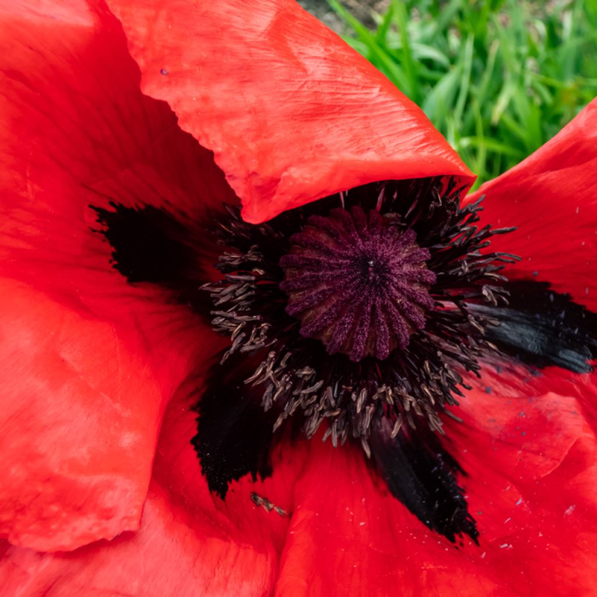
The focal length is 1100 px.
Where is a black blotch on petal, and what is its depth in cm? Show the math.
Location: (231, 427)
Edges: (223, 497), (232, 355)
Apparent span = √((232 - 223)² + (497 - 355)²) = 142 px
Physical span ≈ 2.2 cm
Distance from the camera = focal length × physical span / apparent span = 1100 × 2.2 / 142 = 17.0 cm
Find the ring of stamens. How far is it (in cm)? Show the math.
Location: (358, 348)
Edges: (225, 353), (516, 259)
Apparent span = √((516 - 225)² + (353 - 259)²) = 306 px
Physical span ≈ 4.7 cm
Distance from the camera = focal length × physical span / apparent span = 1100 × 4.7 / 306 = 16.9 cm
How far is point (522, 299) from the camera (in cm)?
17.9
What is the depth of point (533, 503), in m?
0.17
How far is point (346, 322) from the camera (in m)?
0.16
